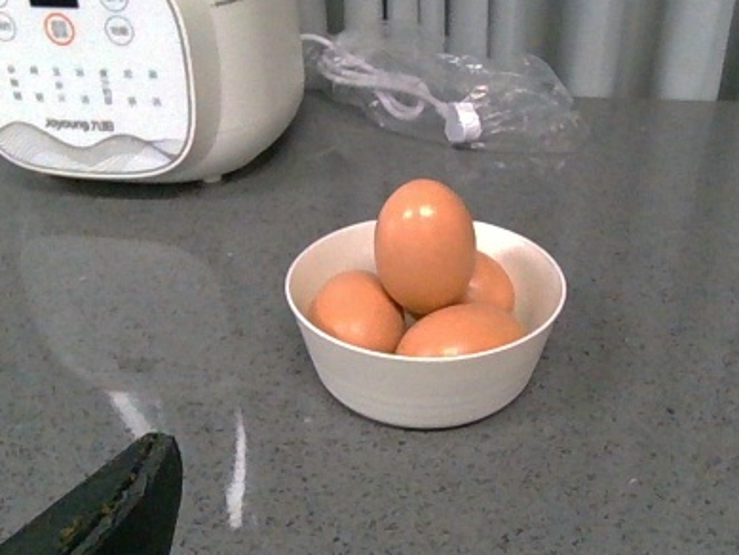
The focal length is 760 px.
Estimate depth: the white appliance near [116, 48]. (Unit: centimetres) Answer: 44.9
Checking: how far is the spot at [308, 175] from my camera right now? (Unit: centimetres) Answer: 54.2
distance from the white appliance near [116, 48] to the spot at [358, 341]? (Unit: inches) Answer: 10.1
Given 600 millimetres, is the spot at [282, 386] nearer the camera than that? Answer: yep
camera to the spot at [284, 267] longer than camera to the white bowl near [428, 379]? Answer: yep
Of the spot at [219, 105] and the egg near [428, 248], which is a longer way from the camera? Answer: spot at [219, 105]
